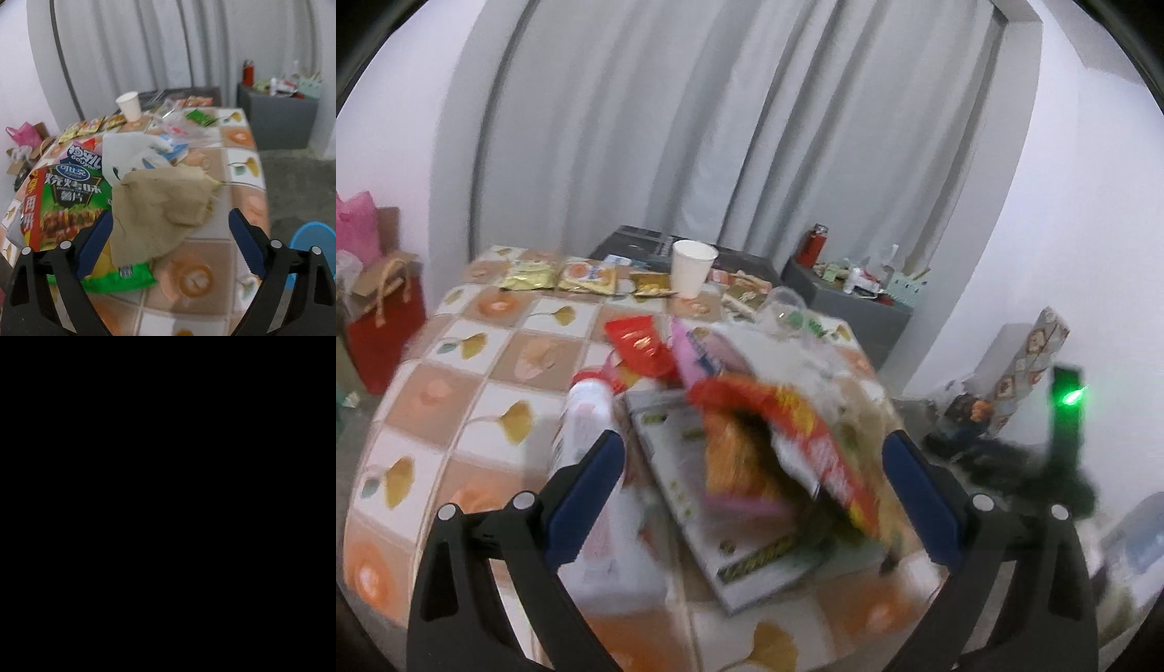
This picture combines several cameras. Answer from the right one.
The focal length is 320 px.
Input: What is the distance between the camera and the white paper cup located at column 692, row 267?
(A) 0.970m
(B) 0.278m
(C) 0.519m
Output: C
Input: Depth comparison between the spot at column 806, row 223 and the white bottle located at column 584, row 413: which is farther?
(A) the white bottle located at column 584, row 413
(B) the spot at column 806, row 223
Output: B
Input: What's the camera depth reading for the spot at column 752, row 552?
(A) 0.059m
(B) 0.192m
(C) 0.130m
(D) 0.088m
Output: B
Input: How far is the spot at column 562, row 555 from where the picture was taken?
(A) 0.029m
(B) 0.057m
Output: B
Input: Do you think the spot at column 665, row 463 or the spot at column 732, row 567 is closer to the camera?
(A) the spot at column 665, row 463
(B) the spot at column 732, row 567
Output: B
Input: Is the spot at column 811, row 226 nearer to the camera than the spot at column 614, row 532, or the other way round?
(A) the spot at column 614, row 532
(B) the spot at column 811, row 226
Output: A
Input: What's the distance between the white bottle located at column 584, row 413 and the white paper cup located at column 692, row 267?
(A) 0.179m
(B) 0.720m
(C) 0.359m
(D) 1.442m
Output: C
